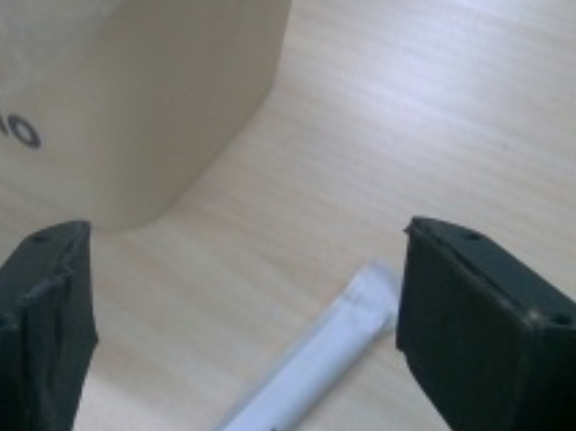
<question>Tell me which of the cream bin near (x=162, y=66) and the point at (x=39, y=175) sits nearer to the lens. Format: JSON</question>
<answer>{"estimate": "cream bin near (x=162, y=66)"}</answer>
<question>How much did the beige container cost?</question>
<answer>The photo doesn't show what the container cost, so I can't tell.</answer>
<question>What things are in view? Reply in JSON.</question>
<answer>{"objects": ["beige container", "slim white stick-like object", "light wooden surface", "dark gripper fingers"]}</answer>
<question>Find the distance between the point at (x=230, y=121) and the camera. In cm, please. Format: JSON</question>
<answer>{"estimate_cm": 26.6}</answer>
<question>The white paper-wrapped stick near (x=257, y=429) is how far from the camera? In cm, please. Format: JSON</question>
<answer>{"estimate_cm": 19.0}</answer>
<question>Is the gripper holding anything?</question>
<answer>No, the gripper's jaws are open and don't appear to be holding anything.</answer>
